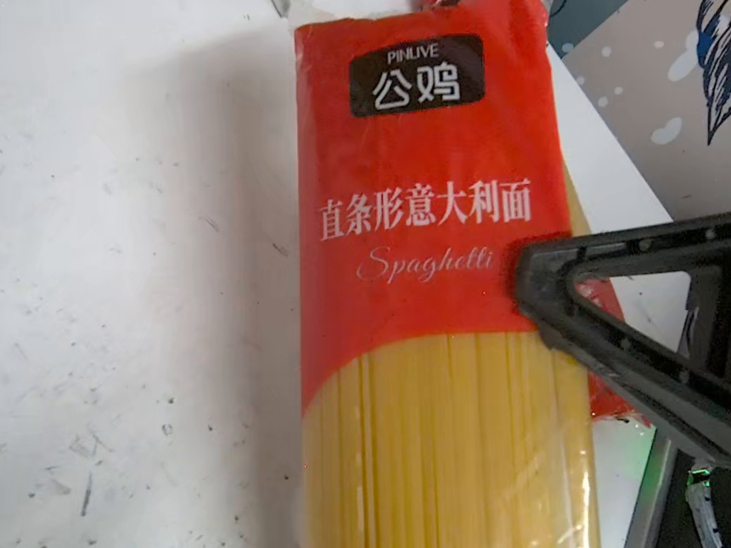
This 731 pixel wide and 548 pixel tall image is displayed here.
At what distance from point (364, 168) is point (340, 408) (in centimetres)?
6.7

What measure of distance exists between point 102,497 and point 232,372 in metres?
0.06

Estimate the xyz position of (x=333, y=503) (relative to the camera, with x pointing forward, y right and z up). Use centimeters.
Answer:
(15.2, -0.9, -5.9)

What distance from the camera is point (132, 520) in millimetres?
164

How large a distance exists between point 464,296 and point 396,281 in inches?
0.77

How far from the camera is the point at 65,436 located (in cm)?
16.3

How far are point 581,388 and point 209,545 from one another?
0.406 ft

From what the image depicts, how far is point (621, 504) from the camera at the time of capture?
1.058 ft

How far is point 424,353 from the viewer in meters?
0.16

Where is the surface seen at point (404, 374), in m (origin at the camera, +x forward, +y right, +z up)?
(0.158, 0.010, -0.026)

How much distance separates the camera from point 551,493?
0.504ft

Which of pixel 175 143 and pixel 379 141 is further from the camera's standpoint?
pixel 175 143

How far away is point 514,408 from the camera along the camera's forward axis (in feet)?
0.52

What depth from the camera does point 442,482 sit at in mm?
150

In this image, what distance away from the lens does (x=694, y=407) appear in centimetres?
15.1

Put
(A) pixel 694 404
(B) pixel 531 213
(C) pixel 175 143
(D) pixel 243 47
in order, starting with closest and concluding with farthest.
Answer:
(A) pixel 694 404, (B) pixel 531 213, (C) pixel 175 143, (D) pixel 243 47

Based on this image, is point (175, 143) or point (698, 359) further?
point (175, 143)

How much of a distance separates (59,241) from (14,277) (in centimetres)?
2.0

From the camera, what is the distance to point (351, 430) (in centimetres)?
15.5

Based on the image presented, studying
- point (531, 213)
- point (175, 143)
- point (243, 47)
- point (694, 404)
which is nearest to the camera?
point (694, 404)

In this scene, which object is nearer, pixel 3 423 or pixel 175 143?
pixel 3 423

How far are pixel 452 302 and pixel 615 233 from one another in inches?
1.82

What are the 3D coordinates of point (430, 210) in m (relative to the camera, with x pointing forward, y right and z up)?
(0.172, 0.018, 0.017)
